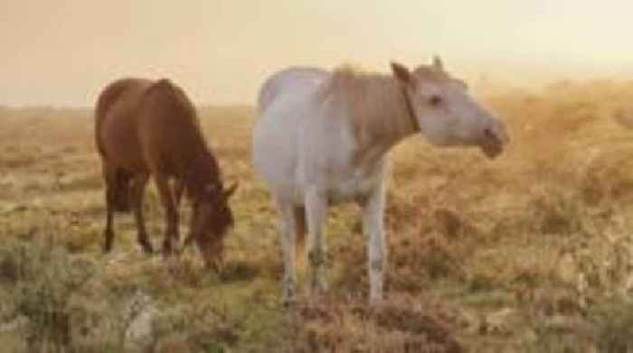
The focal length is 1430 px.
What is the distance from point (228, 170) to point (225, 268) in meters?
16.9

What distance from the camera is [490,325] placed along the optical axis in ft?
33.7

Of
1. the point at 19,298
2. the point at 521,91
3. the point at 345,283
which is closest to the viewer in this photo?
the point at 19,298

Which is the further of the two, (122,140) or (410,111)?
(122,140)

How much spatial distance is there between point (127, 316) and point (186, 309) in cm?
165

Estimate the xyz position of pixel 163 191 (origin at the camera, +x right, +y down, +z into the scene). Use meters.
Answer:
(-1.52, 0.15, 14.11)

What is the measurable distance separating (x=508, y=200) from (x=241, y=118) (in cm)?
5875

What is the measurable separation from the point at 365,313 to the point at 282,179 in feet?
6.44

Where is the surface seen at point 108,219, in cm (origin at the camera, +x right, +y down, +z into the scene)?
(-232, 48, 1590)

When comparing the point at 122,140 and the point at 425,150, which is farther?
the point at 425,150

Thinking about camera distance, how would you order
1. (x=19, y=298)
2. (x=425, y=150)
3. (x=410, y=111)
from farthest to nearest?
(x=425, y=150) > (x=410, y=111) > (x=19, y=298)

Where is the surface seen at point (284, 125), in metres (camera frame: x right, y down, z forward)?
(-0.25, -0.41, 11.22)

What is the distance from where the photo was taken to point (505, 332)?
10070 millimetres

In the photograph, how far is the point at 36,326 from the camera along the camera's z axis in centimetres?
857

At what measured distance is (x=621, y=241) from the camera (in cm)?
1103

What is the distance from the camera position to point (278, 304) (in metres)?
11.6

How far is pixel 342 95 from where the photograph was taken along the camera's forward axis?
34.8 ft

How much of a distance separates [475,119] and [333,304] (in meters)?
1.61

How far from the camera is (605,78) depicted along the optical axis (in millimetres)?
51906

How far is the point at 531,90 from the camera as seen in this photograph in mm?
46406

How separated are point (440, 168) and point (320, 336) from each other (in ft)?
56.6

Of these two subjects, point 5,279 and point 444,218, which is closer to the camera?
point 5,279

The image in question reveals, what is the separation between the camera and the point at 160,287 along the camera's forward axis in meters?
12.5
